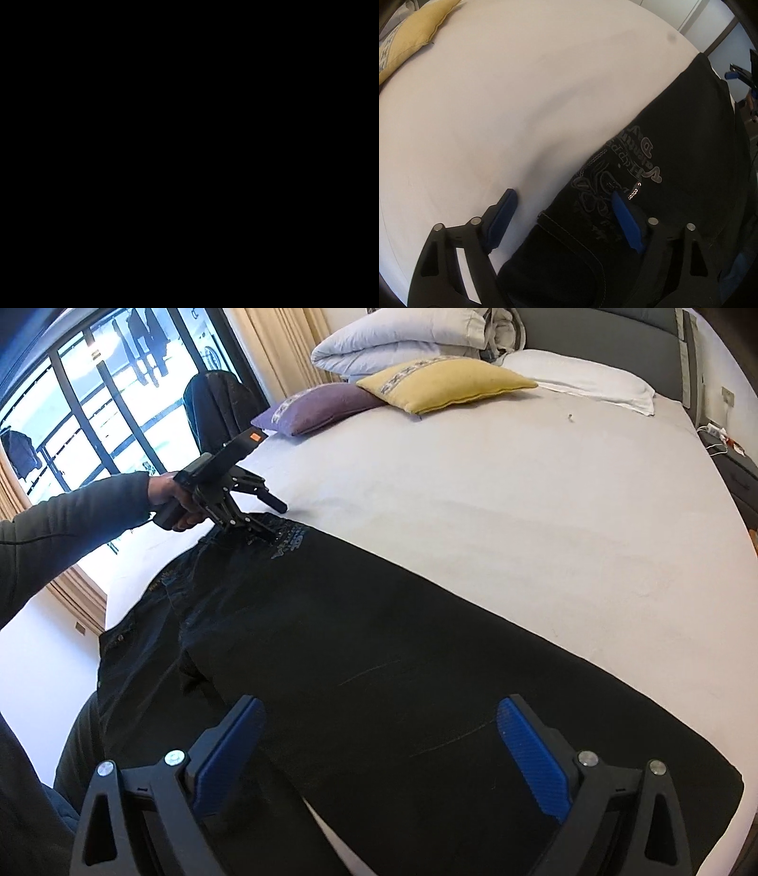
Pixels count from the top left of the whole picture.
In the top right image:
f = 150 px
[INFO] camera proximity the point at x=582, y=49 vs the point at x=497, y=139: point at x=497, y=139
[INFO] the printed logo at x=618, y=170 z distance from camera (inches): 5
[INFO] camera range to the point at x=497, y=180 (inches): 4
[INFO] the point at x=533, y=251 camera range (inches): 4
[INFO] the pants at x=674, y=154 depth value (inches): 5
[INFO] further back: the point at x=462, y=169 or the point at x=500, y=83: point at x=500, y=83
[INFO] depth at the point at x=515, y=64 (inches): 6
